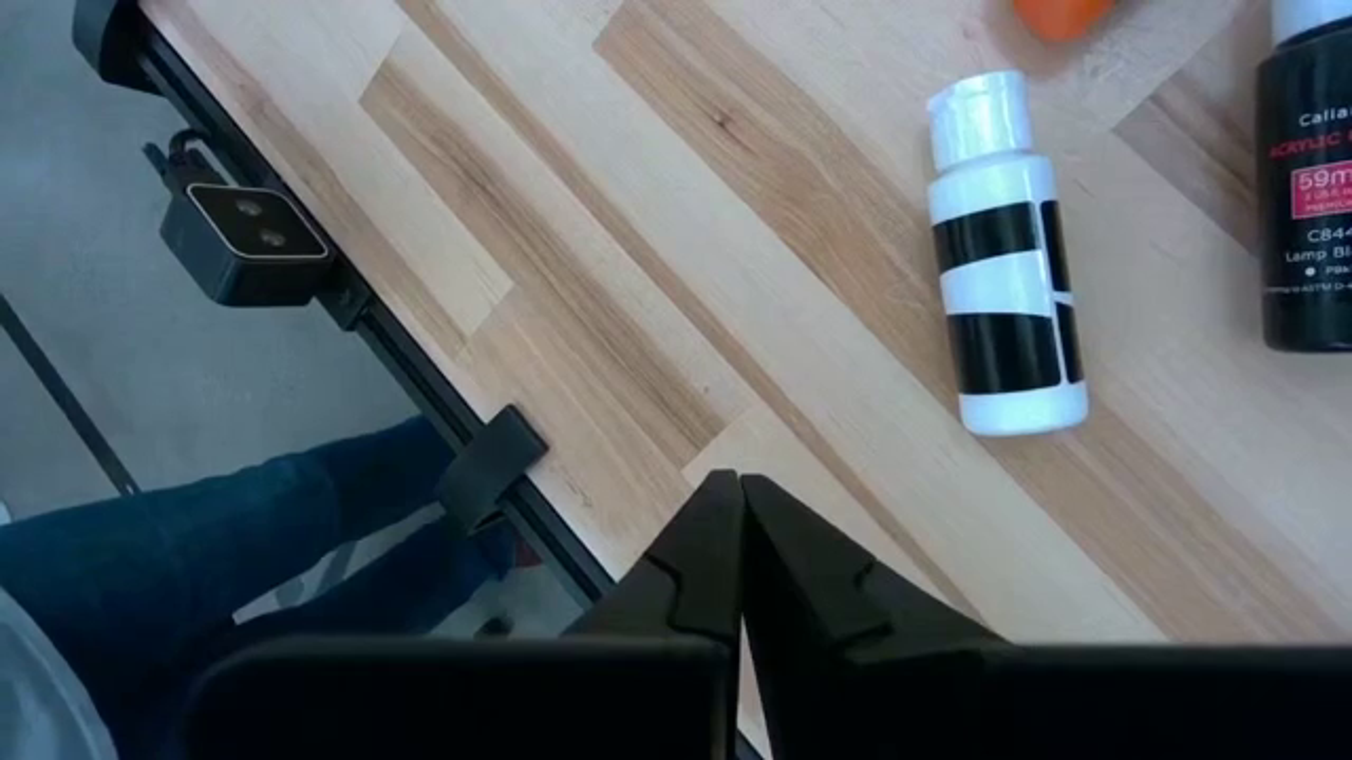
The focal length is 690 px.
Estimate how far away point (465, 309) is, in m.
0.288
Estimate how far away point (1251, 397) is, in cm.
19.5
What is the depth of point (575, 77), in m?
0.257
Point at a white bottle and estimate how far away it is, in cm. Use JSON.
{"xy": [1006, 252], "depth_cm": 18.3}
